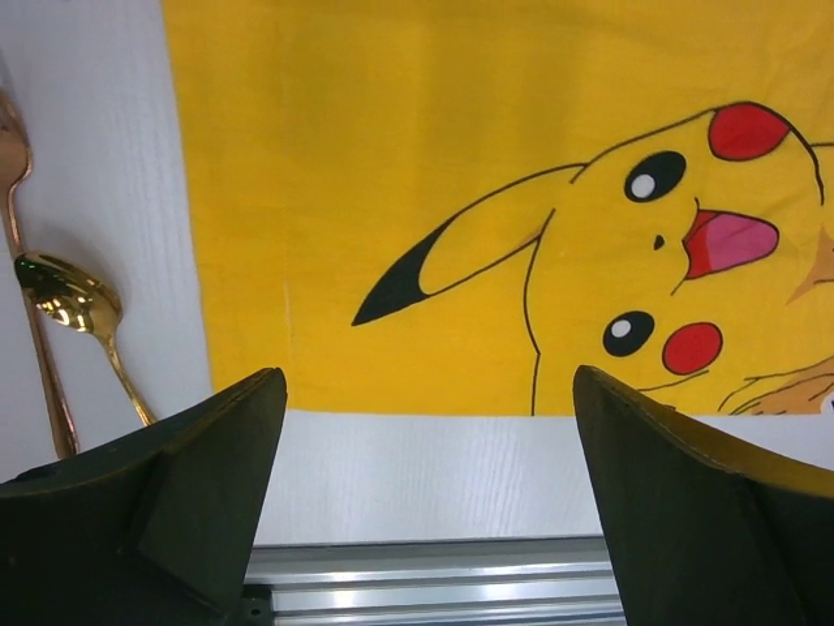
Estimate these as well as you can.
What's the distance from the claw tips to the gold utensil at (61, 290) (inches)? Number only.

6.9

